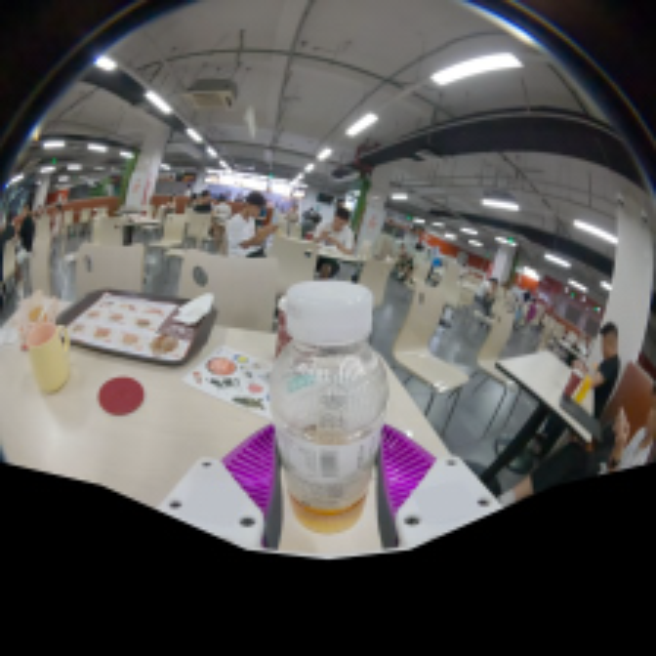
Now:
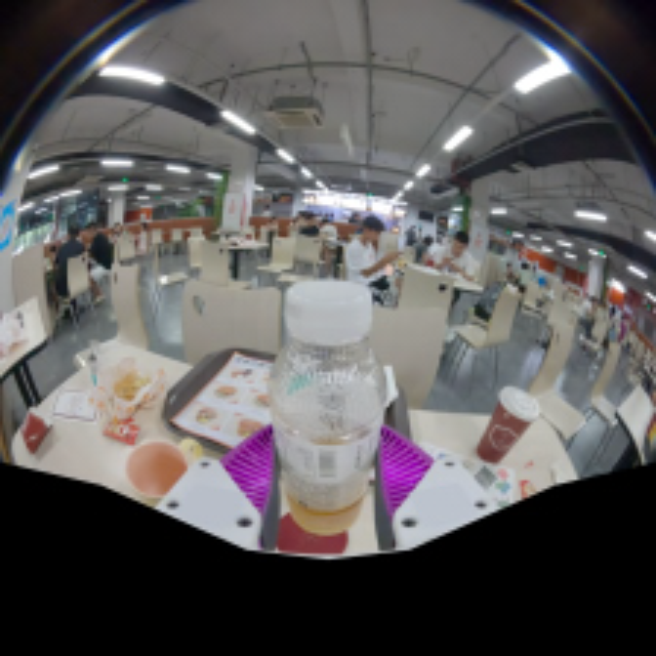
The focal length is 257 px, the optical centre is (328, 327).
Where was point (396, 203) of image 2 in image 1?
[297, 185]
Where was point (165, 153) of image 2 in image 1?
[91, 133]
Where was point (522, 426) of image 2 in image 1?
hidden
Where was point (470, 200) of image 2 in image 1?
[368, 184]
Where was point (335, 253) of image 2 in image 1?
[223, 229]
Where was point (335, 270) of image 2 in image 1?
[222, 246]
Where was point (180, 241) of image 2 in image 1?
[87, 221]
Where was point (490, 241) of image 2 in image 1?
[387, 224]
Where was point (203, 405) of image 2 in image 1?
[78, 324]
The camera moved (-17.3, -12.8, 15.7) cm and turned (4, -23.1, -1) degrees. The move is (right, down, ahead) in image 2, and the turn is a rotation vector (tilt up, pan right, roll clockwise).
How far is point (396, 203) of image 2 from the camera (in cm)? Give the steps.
Same point in image 1: (297, 185)
Lens distortion: too large to triangulate
Estimated depth: about 726.6 cm
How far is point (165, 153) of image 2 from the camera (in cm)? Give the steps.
Same point in image 1: (91, 133)
Lens distortion: too large to triangulate
Estimated depth: about 458.7 cm
